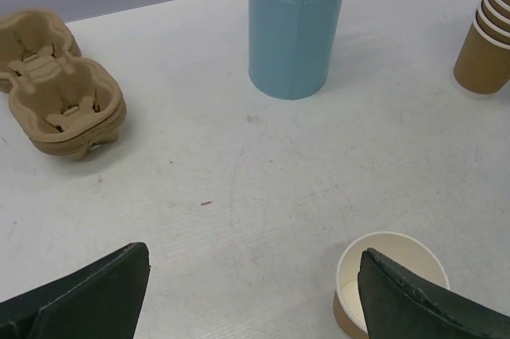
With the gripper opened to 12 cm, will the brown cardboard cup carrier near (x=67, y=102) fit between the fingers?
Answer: yes
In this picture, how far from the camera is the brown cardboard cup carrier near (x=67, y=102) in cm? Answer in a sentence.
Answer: The image puts the brown cardboard cup carrier near (x=67, y=102) at a depth of 43.2 cm.
